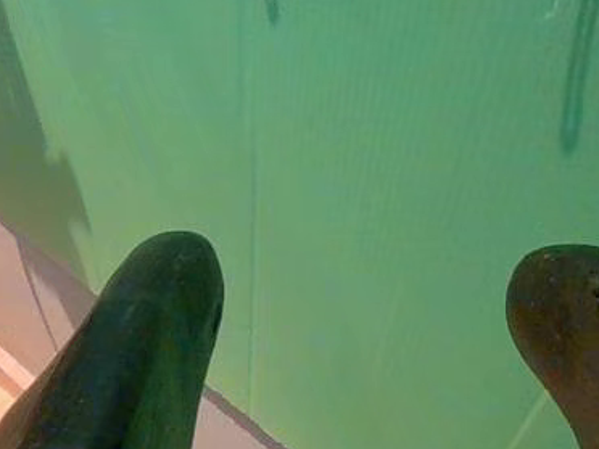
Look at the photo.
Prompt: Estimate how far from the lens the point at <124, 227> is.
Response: Somewhere near 33.5 centimetres.

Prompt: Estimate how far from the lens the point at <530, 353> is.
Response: Somewhere near 9.9 centimetres.

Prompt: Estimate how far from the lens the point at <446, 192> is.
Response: Somewhere near 18.6 centimetres.

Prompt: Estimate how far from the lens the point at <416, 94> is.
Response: Somewhere near 17.6 centimetres.

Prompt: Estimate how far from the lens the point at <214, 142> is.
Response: Somewhere near 24.5 centimetres.

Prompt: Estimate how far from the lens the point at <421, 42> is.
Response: Somewhere near 16.7 centimetres.

